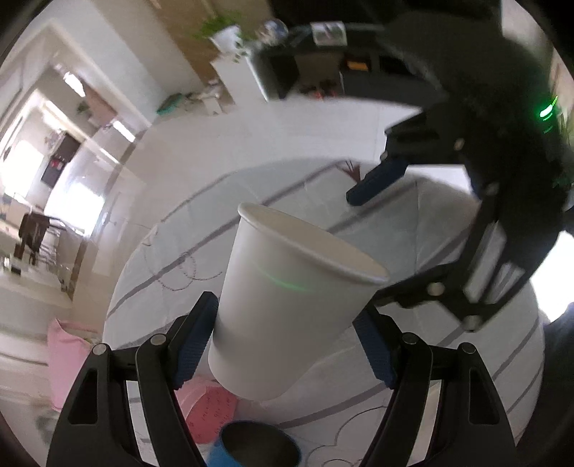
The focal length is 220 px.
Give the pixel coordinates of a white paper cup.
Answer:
[287,305]

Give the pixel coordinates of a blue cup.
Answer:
(250, 448)

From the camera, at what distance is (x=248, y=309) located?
3.56 inches

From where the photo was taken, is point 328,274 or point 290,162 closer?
point 328,274

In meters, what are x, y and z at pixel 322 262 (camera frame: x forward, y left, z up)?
(0.077, -0.014, -0.009)

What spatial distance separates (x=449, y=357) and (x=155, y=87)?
9.475 ft

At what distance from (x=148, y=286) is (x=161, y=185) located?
1.511 m

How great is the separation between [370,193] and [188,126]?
1917mm

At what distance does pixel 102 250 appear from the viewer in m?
1.523

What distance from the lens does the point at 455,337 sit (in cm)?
12.2

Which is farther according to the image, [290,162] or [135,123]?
[135,123]

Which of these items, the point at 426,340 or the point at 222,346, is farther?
the point at 426,340

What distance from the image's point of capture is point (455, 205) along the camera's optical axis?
0.157m

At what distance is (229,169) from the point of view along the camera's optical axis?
1247 mm

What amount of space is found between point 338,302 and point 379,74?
4.182ft

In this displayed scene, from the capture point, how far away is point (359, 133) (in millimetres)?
1050

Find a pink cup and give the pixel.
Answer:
[212, 412]

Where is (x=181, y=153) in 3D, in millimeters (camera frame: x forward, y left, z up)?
(1499, 777, 644)

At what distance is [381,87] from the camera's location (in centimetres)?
92.6

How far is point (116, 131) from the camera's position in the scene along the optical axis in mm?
2470
